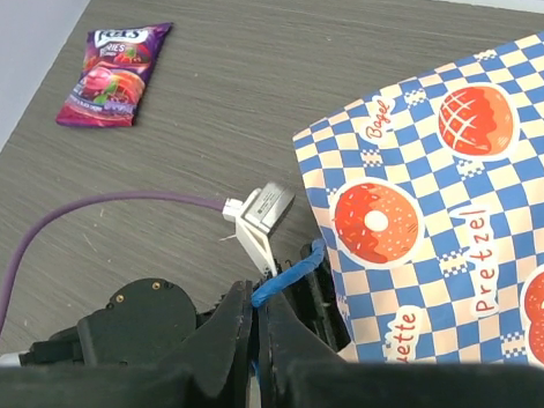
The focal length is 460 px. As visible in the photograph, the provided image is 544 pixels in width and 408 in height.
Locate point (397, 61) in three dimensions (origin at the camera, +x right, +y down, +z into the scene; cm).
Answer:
(13.4, -15.1, 49.7)

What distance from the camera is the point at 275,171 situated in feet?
1.640

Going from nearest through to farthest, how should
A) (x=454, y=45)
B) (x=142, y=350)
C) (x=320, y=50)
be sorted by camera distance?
(x=142, y=350)
(x=454, y=45)
(x=320, y=50)

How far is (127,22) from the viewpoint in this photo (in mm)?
678

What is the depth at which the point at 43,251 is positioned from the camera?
1.895 feet

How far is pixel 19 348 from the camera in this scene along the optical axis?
535 mm

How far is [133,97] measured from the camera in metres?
0.592

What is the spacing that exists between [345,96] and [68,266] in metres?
0.389

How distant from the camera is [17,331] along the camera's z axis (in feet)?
1.789

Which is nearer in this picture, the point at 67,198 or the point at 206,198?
the point at 206,198

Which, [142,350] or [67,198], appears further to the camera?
[67,198]

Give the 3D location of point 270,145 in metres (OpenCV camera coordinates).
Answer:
(-0.002, -0.065, 0.515)

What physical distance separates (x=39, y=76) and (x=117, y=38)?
0.600ft

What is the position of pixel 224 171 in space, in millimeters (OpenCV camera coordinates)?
(-54, -36, 523)

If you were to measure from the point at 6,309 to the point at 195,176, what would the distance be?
30.2cm

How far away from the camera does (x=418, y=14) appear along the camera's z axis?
510 millimetres

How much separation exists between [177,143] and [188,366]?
50.6 centimetres

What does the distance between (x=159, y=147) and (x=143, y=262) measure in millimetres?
148

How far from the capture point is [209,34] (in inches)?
24.01

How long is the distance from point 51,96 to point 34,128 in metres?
0.055

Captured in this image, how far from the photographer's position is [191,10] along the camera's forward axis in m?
0.639

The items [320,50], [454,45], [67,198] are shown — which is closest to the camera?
[454,45]
